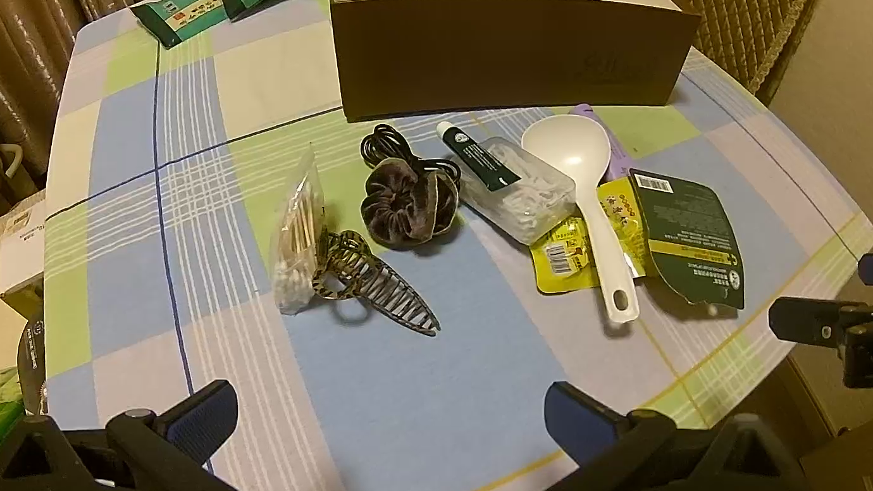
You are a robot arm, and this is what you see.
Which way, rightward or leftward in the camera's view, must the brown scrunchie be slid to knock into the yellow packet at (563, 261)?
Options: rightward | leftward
rightward
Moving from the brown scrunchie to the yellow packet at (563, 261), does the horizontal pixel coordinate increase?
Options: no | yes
yes
